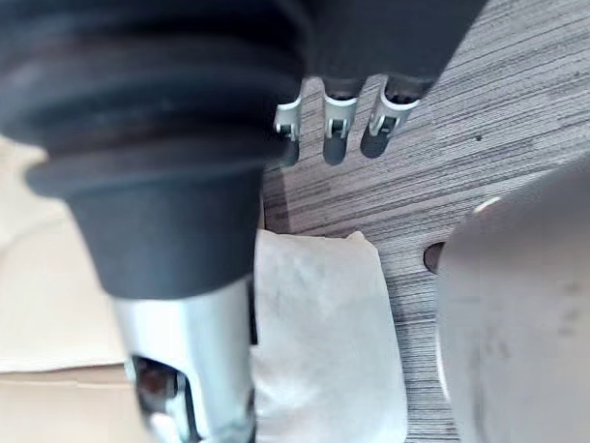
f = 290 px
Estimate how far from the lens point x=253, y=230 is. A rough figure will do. Approximately 7 cm.
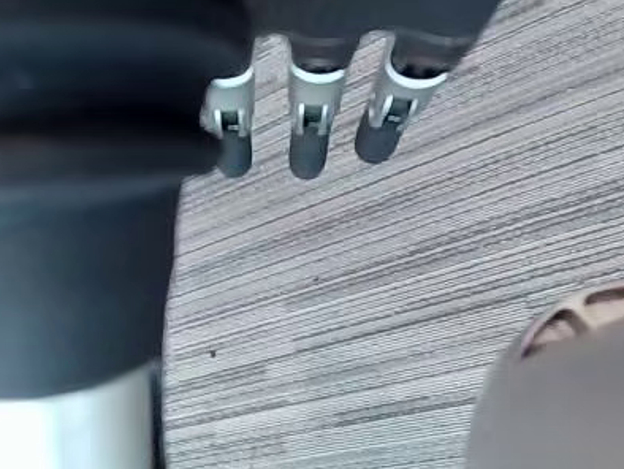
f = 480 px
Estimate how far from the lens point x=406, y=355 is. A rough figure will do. Approximately 56 cm.
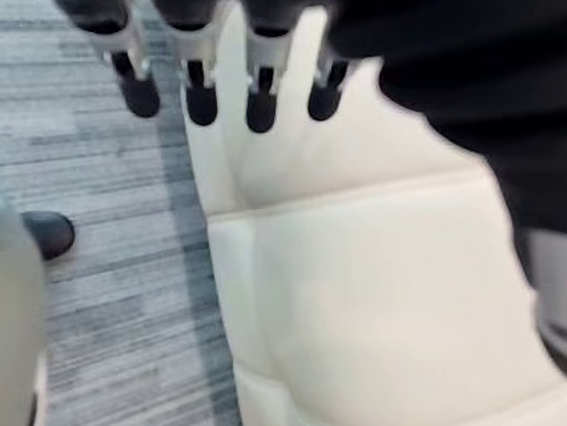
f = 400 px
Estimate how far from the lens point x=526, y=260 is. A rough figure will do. Approximately 9 cm.
